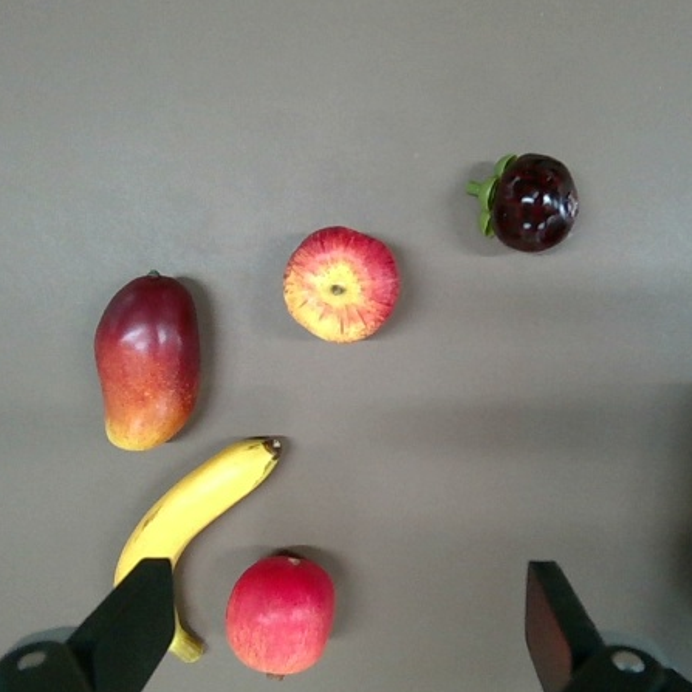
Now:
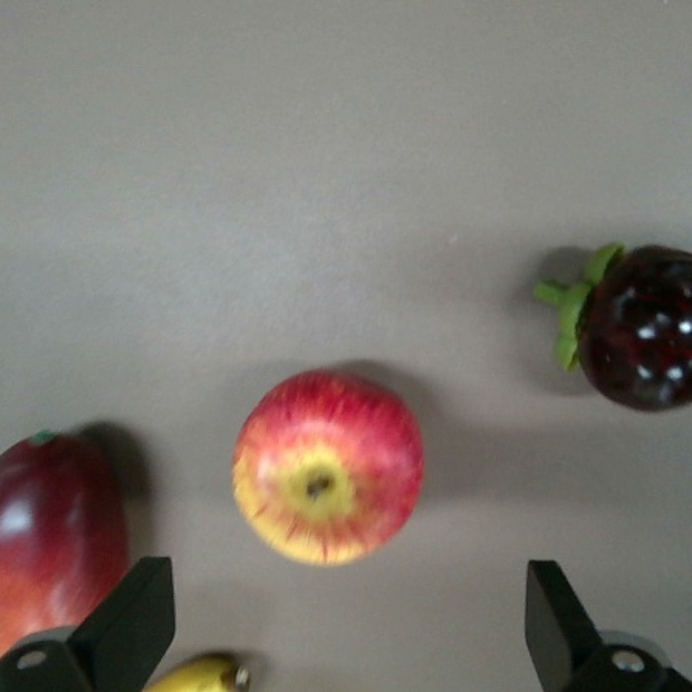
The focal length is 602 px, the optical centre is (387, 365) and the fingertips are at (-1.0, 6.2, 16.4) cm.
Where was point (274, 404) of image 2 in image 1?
[312, 240]
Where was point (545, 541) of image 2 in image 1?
[475, 337]
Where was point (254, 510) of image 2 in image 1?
[299, 303]
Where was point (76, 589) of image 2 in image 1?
[171, 375]
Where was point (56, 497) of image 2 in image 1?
[161, 311]
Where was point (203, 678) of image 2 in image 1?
[251, 443]
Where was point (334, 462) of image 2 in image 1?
[348, 272]
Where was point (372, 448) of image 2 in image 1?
[370, 263]
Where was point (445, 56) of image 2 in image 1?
[411, 40]
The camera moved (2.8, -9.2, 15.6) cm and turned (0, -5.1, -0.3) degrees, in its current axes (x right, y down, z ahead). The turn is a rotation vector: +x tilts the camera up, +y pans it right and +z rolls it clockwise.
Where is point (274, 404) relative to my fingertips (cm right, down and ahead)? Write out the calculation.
In image 1: (312, 240)
Lens distortion: small
Corrected for the turn = (312, 240) rotated by (0, 5.1, 0.3) degrees = (367, 241)
Parallax in y = 241 - 404 = -163 px
Pixels from centre = 241 - 365 = -124 px
Depth = (focal length · move down - pixels from centre · move ahead) / parallax = (602 · (-9.2) - (-124) · 15.6) / (-163) = (-5538.4 - (-1934.4)) / (-163) = -3604 / (-163) = 22.1 cm
Right of the camera = (x - centre x) · depth / focal length = (274 - 387) · 22.1 / 602 = -4.1 cm
Down from the camera = (y - centre y) · depth / focal length = (404 - 365) · 22.1 / 602 = 1.4 cm
Offset = (right, down, depth) - fingertips = (-4.1, 1.4, 22.1) - (-1.0, 6.2, 16.4) = (-3.1, -4.8, 5.7) cm
Between the fingers? no
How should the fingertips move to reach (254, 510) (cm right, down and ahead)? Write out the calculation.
In image 1: (299, 303)
Lens distortion: small
Corrected for the turn = (299, 303) rotated by (0, 5.1, 0.3) degrees = (353, 303)
Parallax in y = 303 - 510 = -207 px
Pixels from centre = 303 - 365 = -62 px
Depth = (focal length · move down - pixels from centre · move ahead) / parallax = (602 · (-9.2) - (-62) · 15.6) / (-207) = (-5538.4 - (-967.2)) / (-207) = -4571.2 / (-207) = 22.1 cm
Right of the camera = (x - centre x) · depth / focal length = (254 - 387) · 22.1 / 602 = -4.9 cm
Down from the camera = (y - centre y) · depth / focal length = (510 - 365) · 22.1 / 602 = 5.3 cm
Offset = (right, down, depth) - fingertips = (-4.9, 5.3, 22.1) - (-1.0, 6.2, 16.4) = (-3.9, -0.9, 5.7) cm
Between the fingers? no
